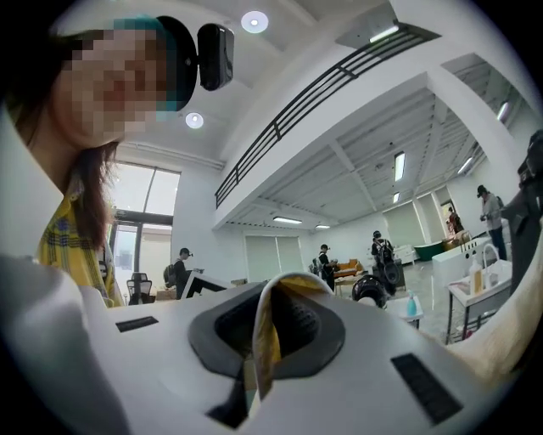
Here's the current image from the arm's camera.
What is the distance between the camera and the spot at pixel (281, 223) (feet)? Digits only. 17.1
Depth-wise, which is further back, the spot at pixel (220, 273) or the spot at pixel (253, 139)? spot at pixel (220, 273)
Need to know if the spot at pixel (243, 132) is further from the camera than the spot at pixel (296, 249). no
